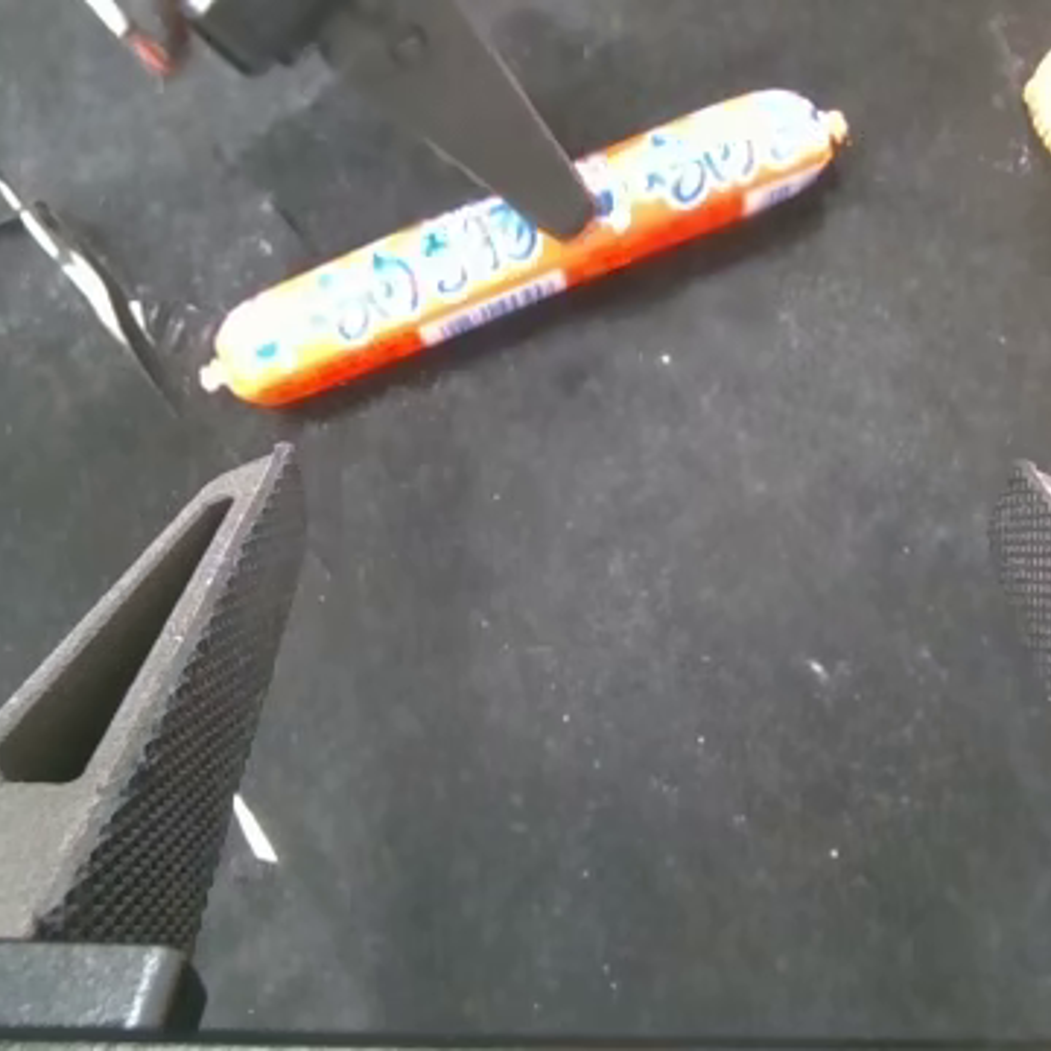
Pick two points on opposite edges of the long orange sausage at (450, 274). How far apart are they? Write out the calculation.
Physical size ≈ 19.0 cm
Edge pixels: (202, 376), (840, 115)
Size in the image = √((840 - 202)² + (376 - 115)²) = 689 px
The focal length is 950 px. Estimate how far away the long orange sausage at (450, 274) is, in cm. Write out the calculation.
Depth = focal length · physical size / size in the image = 950 · 19.0 / 689 = 26.2 cm
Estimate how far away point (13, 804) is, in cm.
7.6
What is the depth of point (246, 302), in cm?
26.9
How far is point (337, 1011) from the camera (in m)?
0.209
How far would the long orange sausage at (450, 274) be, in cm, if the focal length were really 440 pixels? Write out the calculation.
Depth = focal length · physical size / size in the image = 440 · 19.0 / 689 = 12.1 cm
